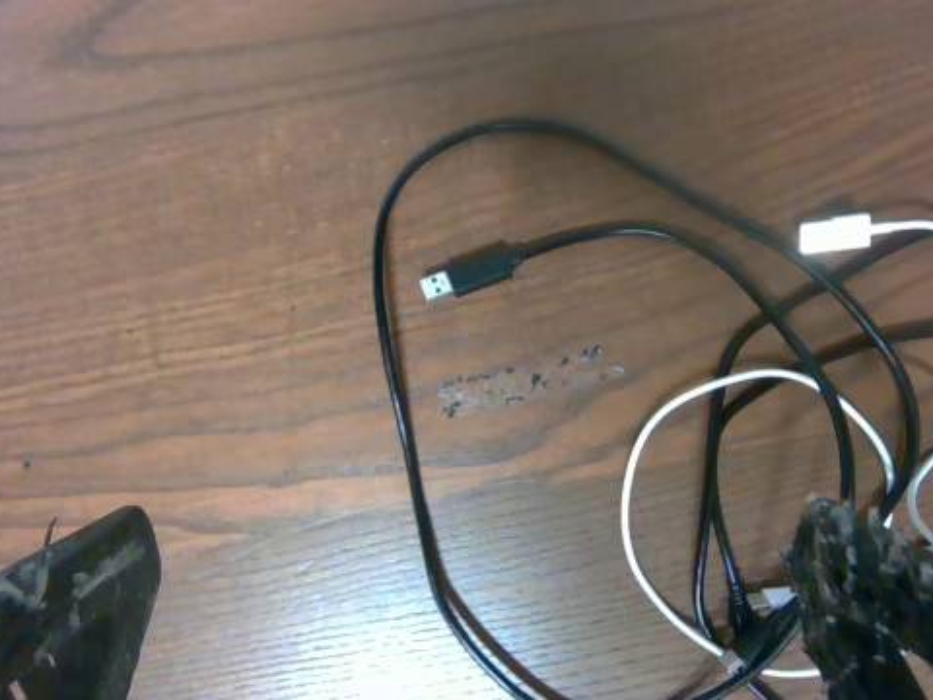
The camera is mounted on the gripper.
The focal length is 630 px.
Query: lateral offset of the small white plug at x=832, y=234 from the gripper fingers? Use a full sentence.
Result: To line the gripper up with the small white plug at x=832, y=234, it needs to move 0.157m to the right.
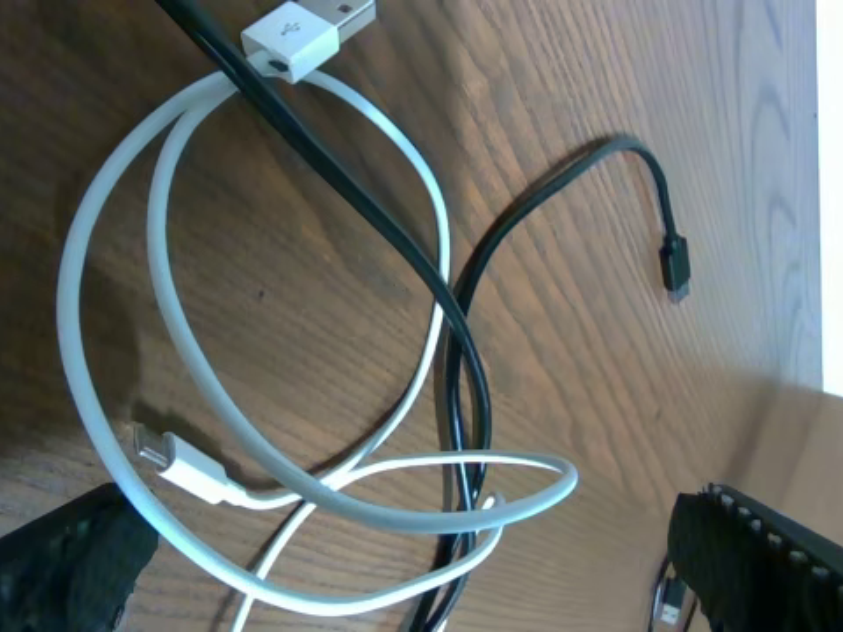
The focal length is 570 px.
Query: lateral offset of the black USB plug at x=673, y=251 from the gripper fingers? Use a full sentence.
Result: To line the gripper up with the black USB plug at x=673, y=251, it needs to move 0.128m to the right.
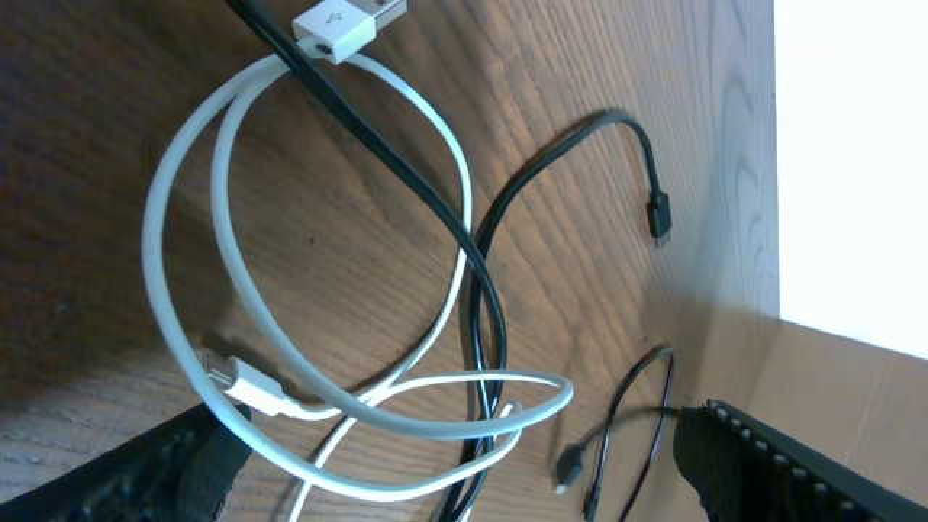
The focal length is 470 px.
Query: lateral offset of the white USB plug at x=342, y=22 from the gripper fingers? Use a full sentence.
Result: To line the gripper up with the white USB plug at x=342, y=22, it needs to move 0.027m to the left.
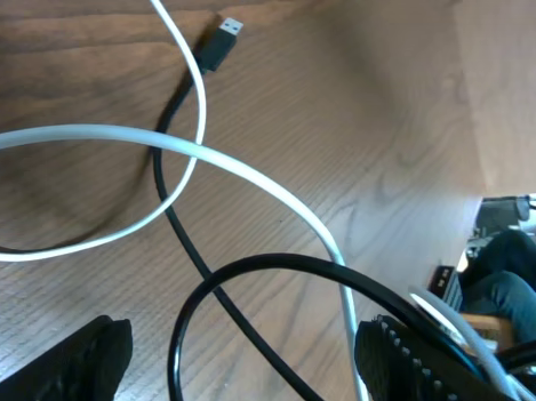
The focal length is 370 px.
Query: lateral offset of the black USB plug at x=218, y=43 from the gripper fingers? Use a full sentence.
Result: To line the gripper up with the black USB plug at x=218, y=43, it needs to move 0.017m to the left.
